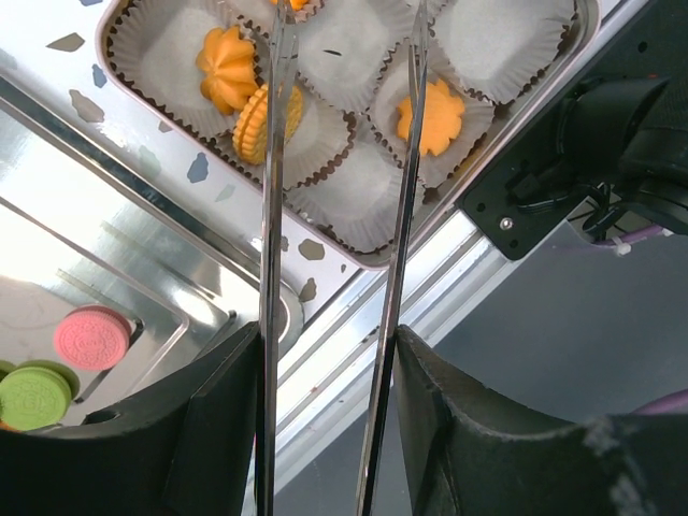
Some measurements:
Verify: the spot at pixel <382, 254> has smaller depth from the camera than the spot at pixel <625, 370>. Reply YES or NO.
YES.
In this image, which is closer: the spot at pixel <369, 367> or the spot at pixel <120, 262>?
spot at pixel <120, 262>
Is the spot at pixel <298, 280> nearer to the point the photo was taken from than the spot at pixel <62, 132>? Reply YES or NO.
NO.
